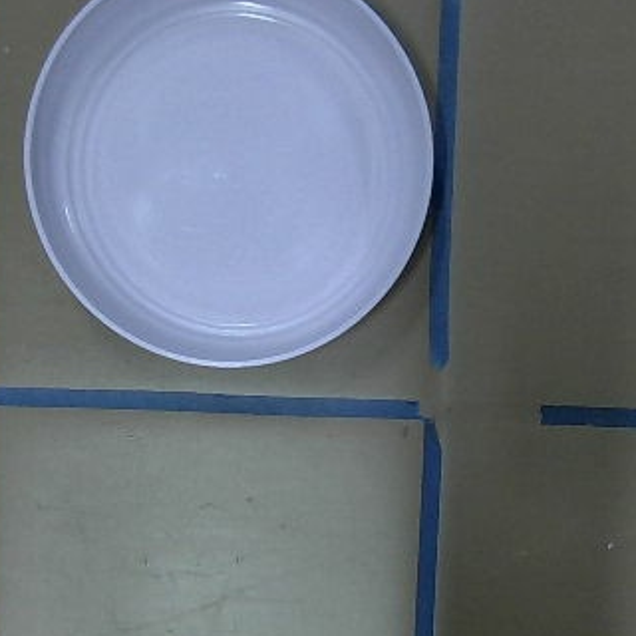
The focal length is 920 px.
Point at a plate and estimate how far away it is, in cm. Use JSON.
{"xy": [231, 128], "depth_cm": 46.8}
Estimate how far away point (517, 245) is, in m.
0.476
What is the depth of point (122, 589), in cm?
49.5
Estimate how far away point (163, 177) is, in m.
0.470
